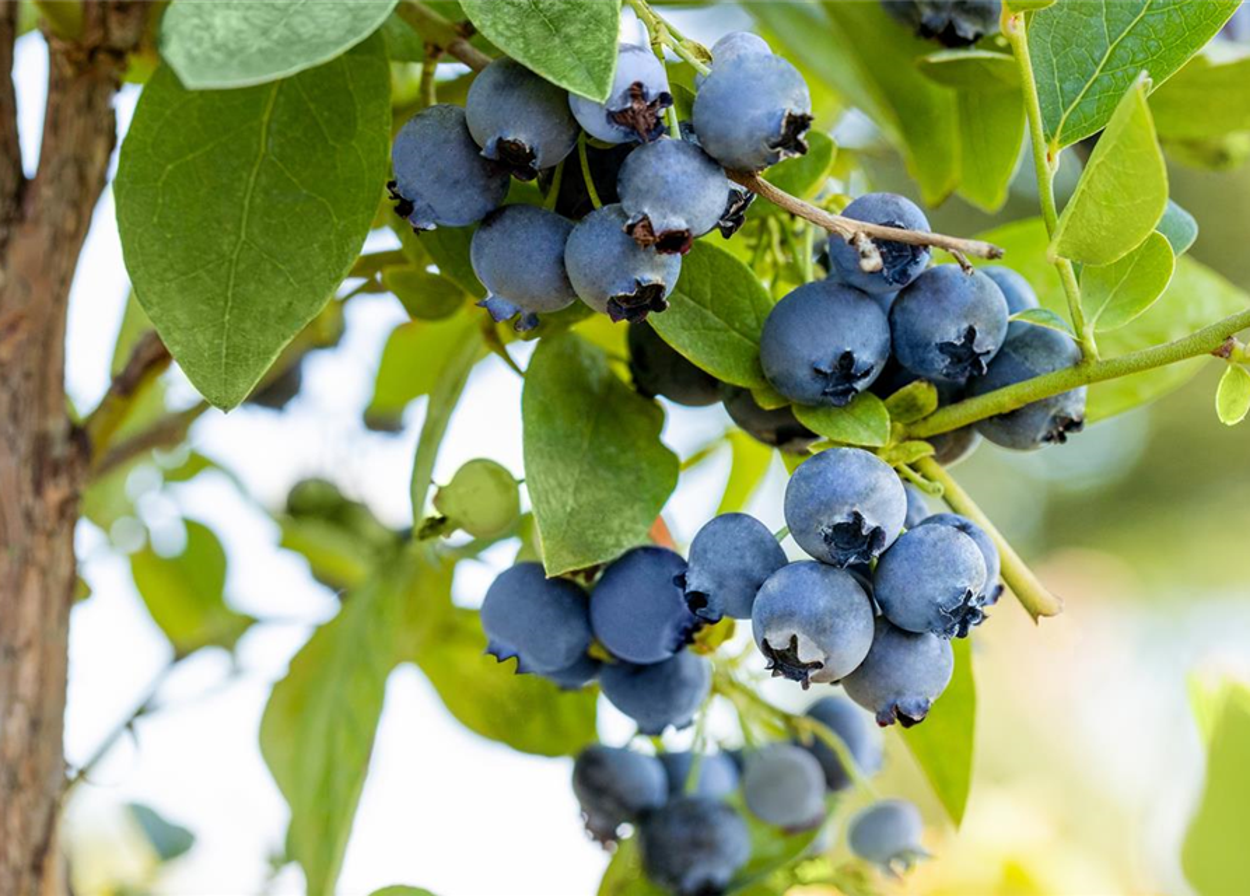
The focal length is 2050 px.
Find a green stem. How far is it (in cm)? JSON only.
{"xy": [1046, 181], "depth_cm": 22.8}
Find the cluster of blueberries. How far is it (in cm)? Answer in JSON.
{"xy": [626, 167], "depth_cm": 21.3}
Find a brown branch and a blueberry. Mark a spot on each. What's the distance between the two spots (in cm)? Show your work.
Brown branch: pixel (862, 230), depth ≈ 22.3 cm
Blueberry: pixel (825, 345), depth ≈ 23.1 cm
Difference across the image ≈ 1.3 cm
Depth difference = 23.1 - 22.3 = 0.8 cm
Distance = √(difference across the image² + depth difference²) = √(1.3² + 0.8²) = 1.5 cm
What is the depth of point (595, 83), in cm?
20.4
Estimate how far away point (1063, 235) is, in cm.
22.2
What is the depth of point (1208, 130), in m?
0.313
